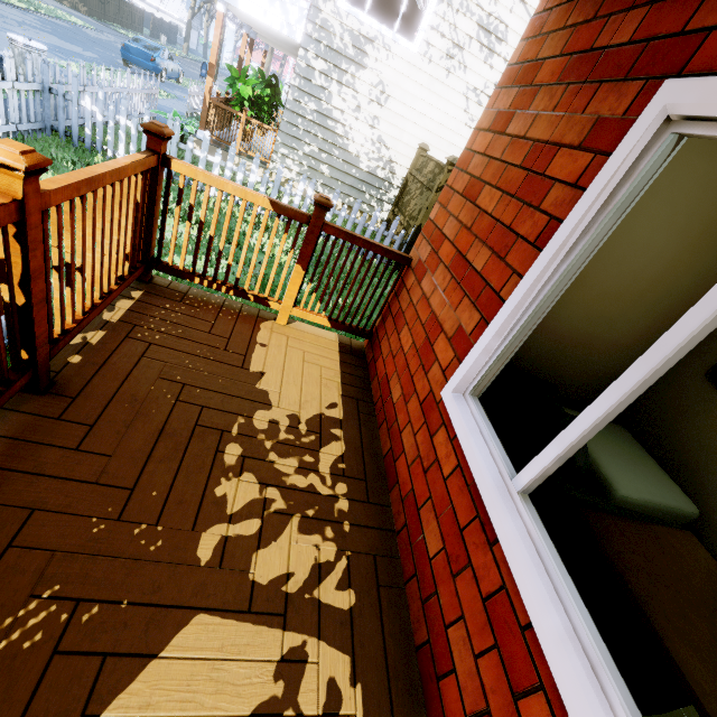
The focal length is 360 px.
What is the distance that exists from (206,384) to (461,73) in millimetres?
10236

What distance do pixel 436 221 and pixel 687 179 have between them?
193cm

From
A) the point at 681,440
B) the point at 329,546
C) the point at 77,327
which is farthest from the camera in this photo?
the point at 681,440

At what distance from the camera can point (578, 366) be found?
12.1ft

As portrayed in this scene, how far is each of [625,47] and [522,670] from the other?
2.21 metres

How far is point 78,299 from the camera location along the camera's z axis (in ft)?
6.30

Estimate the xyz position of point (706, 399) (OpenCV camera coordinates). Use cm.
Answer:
(313, 37, 323)

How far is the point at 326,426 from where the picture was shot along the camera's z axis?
2342 millimetres

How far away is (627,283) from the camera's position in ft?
10.4

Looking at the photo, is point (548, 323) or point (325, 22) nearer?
point (548, 323)

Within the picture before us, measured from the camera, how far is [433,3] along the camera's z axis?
7.96 metres

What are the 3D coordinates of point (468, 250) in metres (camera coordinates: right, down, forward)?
(0.63, -0.62, 2.06)

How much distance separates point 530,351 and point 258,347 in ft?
8.49

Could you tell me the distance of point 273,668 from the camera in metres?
1.28

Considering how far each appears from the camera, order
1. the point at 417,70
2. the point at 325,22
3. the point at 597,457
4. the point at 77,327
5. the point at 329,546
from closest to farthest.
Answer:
the point at 329,546, the point at 77,327, the point at 597,457, the point at 325,22, the point at 417,70

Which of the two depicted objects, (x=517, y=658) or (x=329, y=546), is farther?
(x=329, y=546)

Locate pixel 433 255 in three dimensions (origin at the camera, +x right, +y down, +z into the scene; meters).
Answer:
(0.52, -0.72, 2.51)

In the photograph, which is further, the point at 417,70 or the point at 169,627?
the point at 417,70

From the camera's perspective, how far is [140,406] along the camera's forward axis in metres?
1.90

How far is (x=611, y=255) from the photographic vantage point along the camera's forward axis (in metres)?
3.01

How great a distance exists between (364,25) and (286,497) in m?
10.4

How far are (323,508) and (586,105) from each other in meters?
2.18

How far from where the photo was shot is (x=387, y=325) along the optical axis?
297 cm
